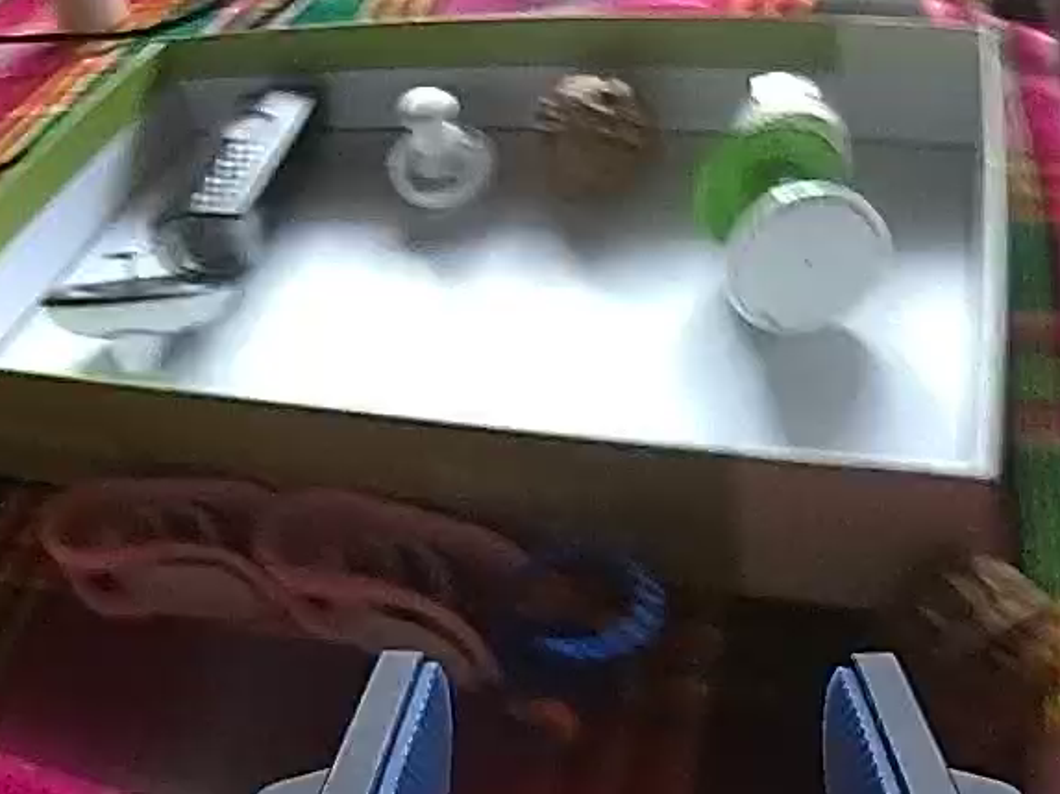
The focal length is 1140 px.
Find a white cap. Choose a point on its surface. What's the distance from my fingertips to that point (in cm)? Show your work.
Where the fingertips would meet: pixel (634, 710), depth ≈ 12.9 cm
White cap: pixel (814, 247), depth ≈ 22.4 cm
Forward = object depth - fingertip depth = 22.4 - 12.9 = 9.5 cm
Right of the fingertips ≈ 3.7 cm
Down from the fingertips ≈ -6.6 cm
Total distance = √(forward² + right² + down²) = √(9.5² + 3.7² + (-6.6)²) = 12.1 cm
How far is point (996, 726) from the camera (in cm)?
15.3
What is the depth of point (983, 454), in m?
0.158
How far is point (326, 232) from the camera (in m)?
0.282
